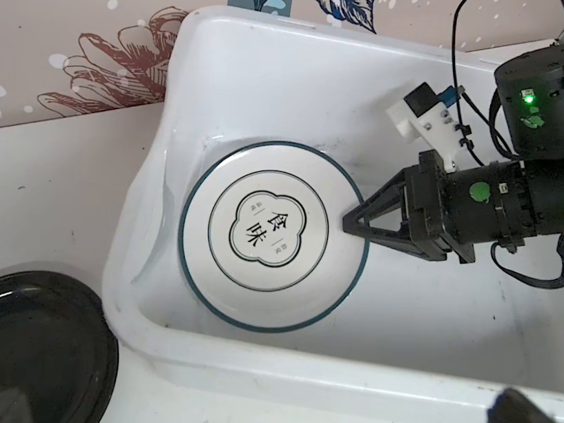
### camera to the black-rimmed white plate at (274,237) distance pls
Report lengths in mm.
It's 470 millimeters away.

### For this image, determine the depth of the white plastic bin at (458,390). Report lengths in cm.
28.4 centimeters.

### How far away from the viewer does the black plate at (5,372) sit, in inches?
I'd estimate 14.4 inches.

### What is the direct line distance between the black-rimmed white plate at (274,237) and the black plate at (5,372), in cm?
Roughly 24.8 centimeters.

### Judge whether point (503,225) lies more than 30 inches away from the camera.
No

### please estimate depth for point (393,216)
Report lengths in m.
Maybe 0.462 meters.

